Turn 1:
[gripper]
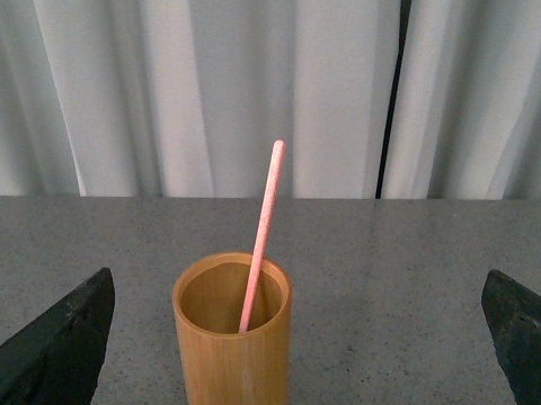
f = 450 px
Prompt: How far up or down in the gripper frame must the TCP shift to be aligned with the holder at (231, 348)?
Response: Moving 15.9 cm down aligns it.

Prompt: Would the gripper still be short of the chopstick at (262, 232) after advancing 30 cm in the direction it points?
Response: no

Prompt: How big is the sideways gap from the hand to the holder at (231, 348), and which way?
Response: 2.2 cm left to line up with the holder at (231, 348).

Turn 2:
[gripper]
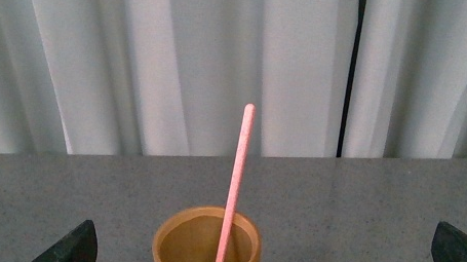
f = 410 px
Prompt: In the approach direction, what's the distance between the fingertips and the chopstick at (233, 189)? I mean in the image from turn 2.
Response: 18.5 cm from the fingertips.

